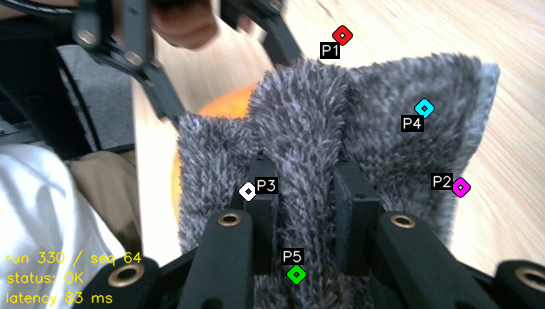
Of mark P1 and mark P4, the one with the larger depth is mark P1.
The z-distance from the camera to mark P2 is 9 inches.
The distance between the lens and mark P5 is 3 inches.
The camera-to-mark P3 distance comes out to 3 inches.
